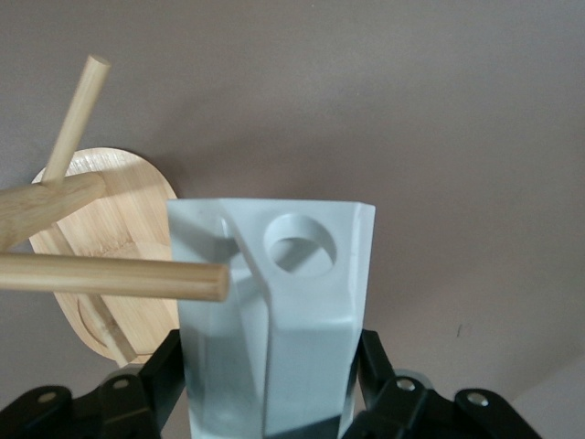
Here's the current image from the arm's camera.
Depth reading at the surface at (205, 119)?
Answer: 346 mm
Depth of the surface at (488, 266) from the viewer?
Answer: 503 mm
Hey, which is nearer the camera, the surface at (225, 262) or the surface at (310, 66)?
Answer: the surface at (225, 262)
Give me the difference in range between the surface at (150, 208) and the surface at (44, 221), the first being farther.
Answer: 164 mm
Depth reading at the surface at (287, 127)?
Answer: 374 mm
